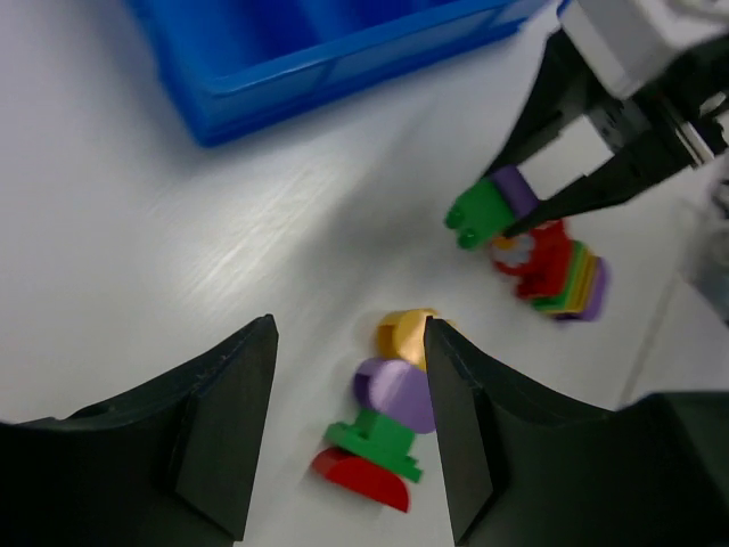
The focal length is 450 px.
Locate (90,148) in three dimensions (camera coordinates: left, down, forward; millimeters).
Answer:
(168, -76, 267)

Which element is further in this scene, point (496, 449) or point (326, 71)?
point (326, 71)

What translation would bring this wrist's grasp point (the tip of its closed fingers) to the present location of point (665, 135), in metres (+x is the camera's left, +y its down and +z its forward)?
(-0.129, -0.076, 0.033)

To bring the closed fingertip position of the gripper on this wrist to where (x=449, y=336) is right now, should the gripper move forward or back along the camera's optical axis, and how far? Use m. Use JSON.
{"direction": "back", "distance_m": 0.026}

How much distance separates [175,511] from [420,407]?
9.41 inches

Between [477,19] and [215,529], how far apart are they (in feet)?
1.202

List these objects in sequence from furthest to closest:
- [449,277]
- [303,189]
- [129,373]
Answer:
[449,277], [303,189], [129,373]

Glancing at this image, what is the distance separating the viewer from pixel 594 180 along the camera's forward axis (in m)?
0.224

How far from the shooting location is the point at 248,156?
30.6cm

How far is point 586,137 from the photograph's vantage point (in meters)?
0.451

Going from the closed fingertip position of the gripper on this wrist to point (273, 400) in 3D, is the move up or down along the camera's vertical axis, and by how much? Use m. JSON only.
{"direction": "down", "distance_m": 0.064}

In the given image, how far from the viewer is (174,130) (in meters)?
0.288

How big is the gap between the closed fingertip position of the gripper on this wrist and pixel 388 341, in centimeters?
16.0

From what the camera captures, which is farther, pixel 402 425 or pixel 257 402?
pixel 402 425

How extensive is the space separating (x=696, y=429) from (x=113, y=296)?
0.941 ft

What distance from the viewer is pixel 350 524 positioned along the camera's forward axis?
0.978ft

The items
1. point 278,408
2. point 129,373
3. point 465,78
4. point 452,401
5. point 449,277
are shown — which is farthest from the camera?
point 465,78

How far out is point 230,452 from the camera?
103 mm

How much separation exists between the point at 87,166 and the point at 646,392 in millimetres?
502

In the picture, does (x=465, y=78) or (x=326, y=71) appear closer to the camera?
(x=326, y=71)

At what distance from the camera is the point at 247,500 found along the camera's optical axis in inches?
4.68

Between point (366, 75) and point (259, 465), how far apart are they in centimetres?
28.1

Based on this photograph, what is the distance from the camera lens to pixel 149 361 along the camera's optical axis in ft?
0.865

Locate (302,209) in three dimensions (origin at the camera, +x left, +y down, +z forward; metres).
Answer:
(0.047, -0.046, 0.317)

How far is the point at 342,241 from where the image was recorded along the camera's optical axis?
32.6cm

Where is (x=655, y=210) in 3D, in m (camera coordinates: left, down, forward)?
(-0.311, -0.069, 0.480)

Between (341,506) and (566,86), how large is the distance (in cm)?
28.4
